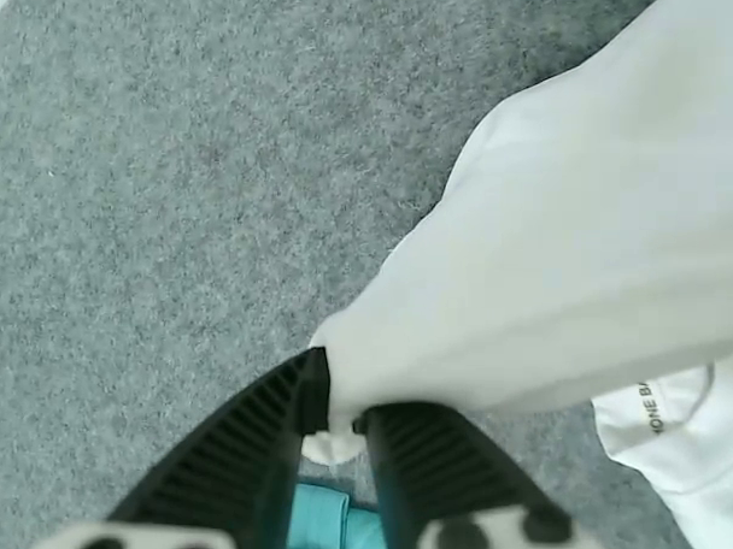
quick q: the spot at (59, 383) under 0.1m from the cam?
No

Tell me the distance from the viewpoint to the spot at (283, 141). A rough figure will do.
0.22m

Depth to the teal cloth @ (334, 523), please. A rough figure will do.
0.22m

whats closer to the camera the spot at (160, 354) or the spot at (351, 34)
The spot at (351, 34)

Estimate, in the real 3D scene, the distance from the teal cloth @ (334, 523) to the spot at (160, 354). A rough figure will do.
0.11m

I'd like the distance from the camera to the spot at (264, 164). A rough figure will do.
0.23m

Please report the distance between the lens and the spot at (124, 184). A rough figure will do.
0.25m

